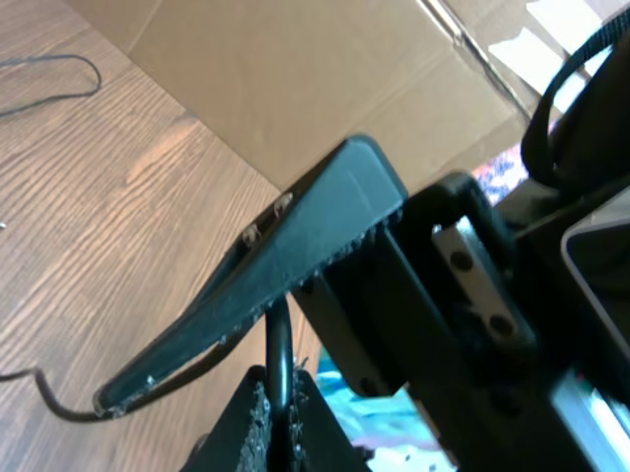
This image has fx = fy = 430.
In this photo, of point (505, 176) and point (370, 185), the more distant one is point (505, 176).
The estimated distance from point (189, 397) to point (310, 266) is 0.501 m.
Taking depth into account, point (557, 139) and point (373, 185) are 0.094 m apart.
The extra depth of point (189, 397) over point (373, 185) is 0.427 m.
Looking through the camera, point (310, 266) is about 0.091 m away.
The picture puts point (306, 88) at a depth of 0.761 m.
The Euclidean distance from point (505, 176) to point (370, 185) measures 0.762 m.
